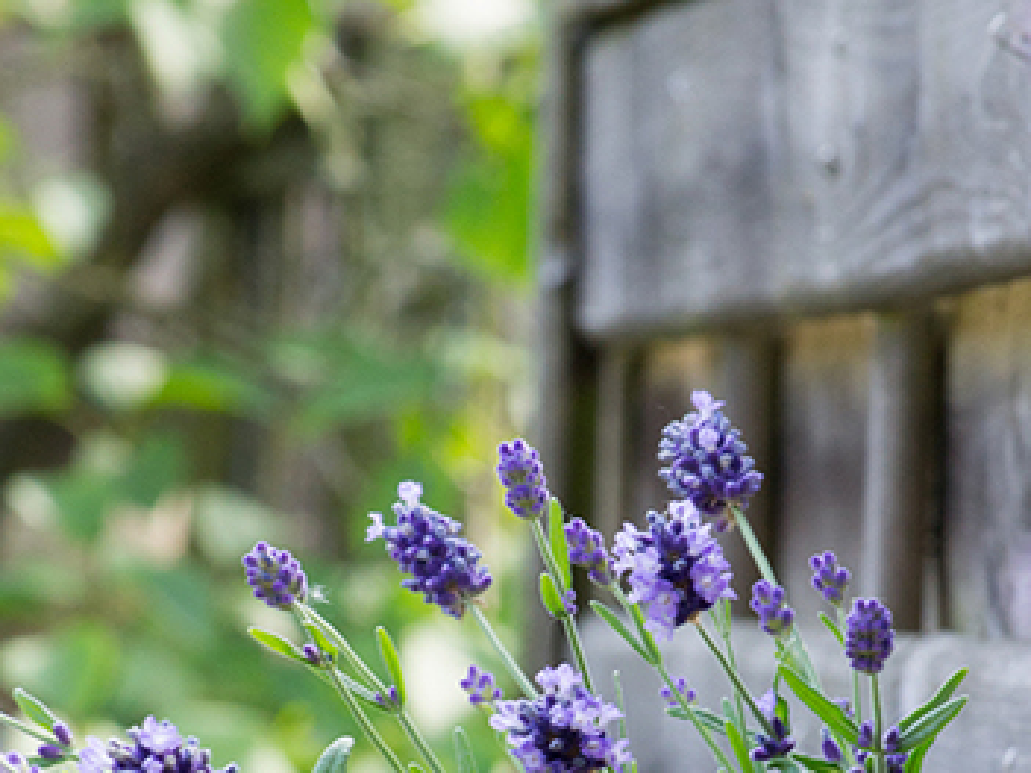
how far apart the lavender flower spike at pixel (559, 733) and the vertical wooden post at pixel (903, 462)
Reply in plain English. Roughly 0.46 m in a straight line.
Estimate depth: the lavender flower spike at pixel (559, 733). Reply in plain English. That's 0.83 m.
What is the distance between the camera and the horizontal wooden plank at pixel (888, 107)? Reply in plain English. Approximately 1.25 m.
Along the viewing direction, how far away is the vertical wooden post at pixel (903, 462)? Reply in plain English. It's roughly 1.26 m from the lens.
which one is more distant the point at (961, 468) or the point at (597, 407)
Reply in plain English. The point at (597, 407) lies farther out.
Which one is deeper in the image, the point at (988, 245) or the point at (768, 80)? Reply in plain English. The point at (768, 80) is further away.
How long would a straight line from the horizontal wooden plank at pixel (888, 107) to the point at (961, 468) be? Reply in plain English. Around 0.16 m, point to point.
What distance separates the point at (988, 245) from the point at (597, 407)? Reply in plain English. Roughly 0.50 m.
